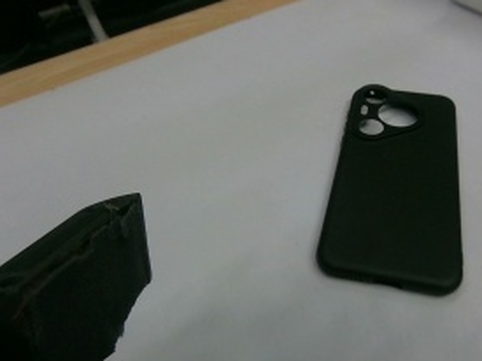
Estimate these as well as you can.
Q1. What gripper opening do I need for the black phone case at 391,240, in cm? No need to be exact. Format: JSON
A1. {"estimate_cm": 7}

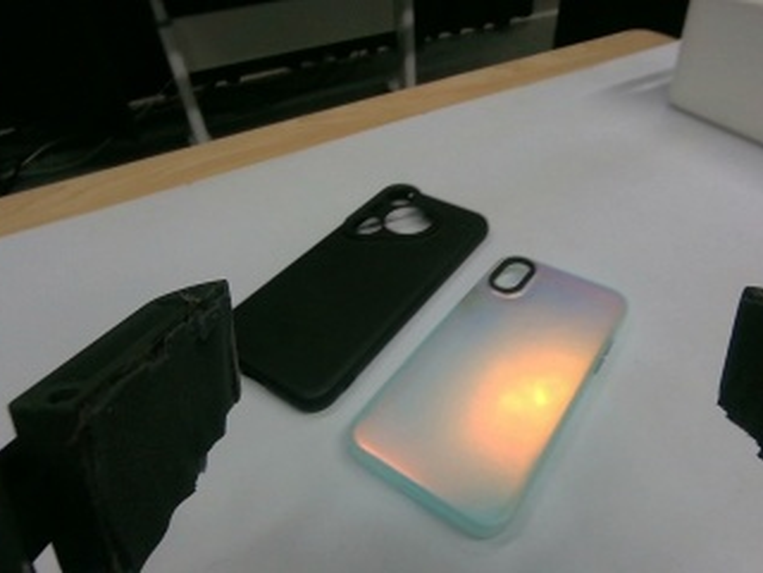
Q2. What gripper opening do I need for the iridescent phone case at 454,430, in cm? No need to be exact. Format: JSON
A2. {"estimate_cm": 8}

